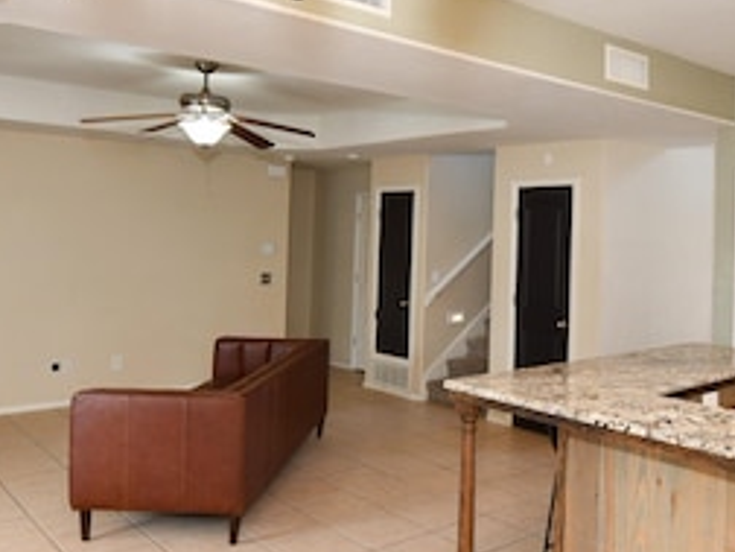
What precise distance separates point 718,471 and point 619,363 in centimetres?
112

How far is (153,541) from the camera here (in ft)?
12.8

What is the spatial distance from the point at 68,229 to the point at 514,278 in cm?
372

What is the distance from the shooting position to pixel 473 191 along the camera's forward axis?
7.18 metres

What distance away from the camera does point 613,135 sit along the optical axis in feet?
16.5

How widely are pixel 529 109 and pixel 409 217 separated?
3157 millimetres

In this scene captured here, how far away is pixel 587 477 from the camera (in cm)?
239

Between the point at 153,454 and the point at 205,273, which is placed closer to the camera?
the point at 153,454

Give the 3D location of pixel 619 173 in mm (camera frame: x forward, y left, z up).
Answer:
(5276, -1862, 748)

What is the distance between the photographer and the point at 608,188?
5.25m

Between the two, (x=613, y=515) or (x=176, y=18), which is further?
(x=176, y=18)

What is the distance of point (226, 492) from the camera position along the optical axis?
12.6 feet

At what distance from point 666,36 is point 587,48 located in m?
0.45

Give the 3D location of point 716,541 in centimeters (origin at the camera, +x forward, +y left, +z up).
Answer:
(202, -97, -73)

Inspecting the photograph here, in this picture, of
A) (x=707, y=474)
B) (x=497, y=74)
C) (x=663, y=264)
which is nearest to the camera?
(x=707, y=474)

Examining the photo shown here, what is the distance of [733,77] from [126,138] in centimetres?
489

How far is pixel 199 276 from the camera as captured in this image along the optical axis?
7.38 m

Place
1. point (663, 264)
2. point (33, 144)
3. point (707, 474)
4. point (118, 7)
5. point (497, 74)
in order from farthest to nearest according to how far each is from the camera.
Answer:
point (33, 144) > point (663, 264) > point (497, 74) > point (118, 7) > point (707, 474)

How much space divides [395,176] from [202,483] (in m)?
4.09

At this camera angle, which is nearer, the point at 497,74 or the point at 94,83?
the point at 497,74

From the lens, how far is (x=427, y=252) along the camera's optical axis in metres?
6.92

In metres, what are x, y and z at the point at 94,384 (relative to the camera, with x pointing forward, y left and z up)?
(6.96, 2.22, -0.88)

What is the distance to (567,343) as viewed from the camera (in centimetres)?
555
